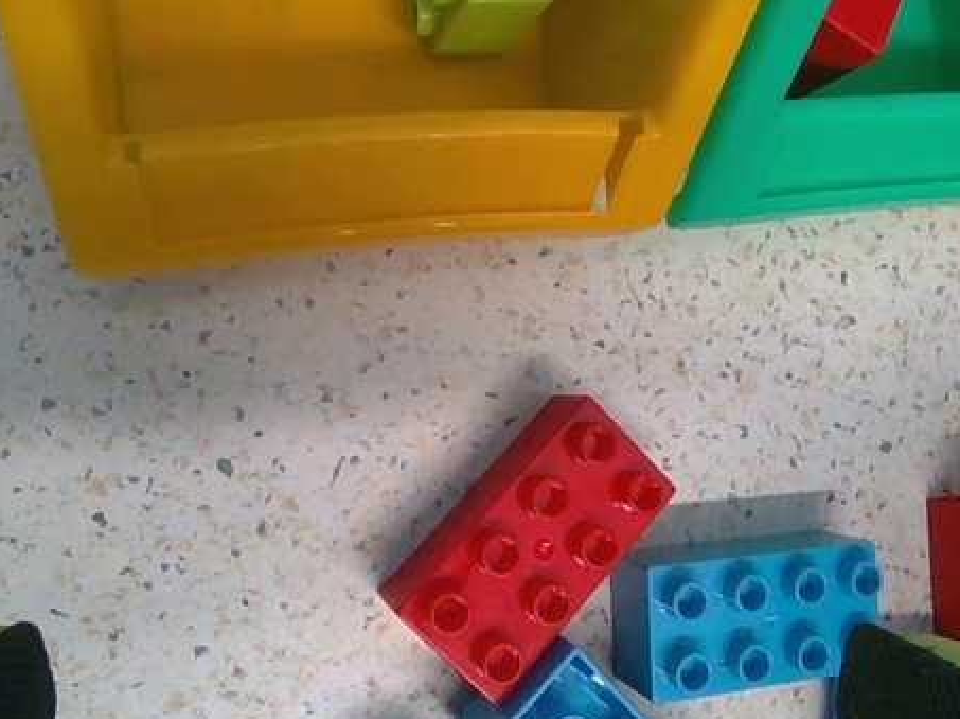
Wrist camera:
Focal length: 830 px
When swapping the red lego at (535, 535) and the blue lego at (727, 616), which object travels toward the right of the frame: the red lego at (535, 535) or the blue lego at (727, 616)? The red lego.
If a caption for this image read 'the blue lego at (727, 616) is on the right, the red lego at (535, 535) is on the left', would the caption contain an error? No.
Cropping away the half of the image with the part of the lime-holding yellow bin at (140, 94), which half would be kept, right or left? Right.
